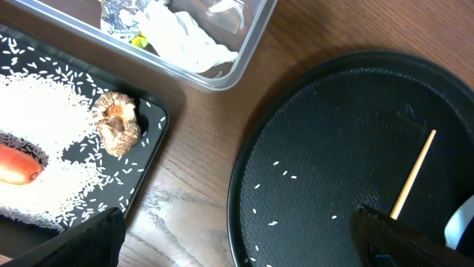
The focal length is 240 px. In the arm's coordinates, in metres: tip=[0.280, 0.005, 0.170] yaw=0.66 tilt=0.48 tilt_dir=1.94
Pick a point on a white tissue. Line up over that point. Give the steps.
White tissue: pixel (187, 48)
Spot straight below the gripper: (214, 164)
Gap right in the picture ≈ -0.031 m
Gap up in the picture ≈ 0.122 m
Picture right, in the arm's axes = (cos(yaw), sin(yaw)) = (cos(0.66), sin(0.66)) = (0.790, 0.613)
Picture up, in the arm's axes = (-sin(yaw), cos(yaw)) = (-0.613, 0.790)
Move = gap right * picture right + gap up * picture up = -0.031 * (0.790, 0.613) + 0.122 * (-0.613, 0.790) = (-0.099, 0.077) m
Goal = tip + move = (0.280, 0.005) + (-0.099, 0.077) = (0.181, 0.082) m
Distance to move = sqrt((-0.099)^2 + 0.077^2) = 0.125 m
Already lined up (within 0.02 m)? 0.125 >= 0.02, so no
